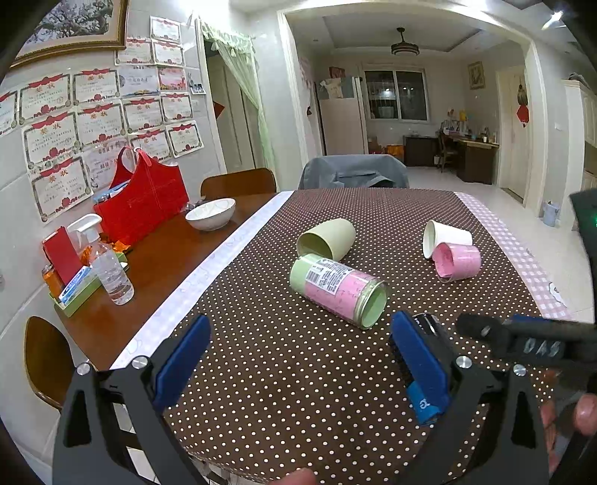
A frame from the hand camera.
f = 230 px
What's the range from the camera to the spot at pixel <307, 394>? [millimeters] No need to be exact. Spell it out.

Two hundred eighteen millimetres.

Is the spot at pixel <252, 129> located more distant from the camera compared to the pink cup? Answer yes or no. Don't guess: give 'missing' if it isn't shown.

Yes.

white cup visible? Answer yes or no.

Yes.

Tell me the distance from the camera to the spot at pixel <222, 223>. [millimeters] No need to be exact. Spell it out.

Six hundred sixty-seven millimetres.

Where in the image can you see a pale green cup? Don't guess: give 'missing' if it isn't shown.

<327, 238>

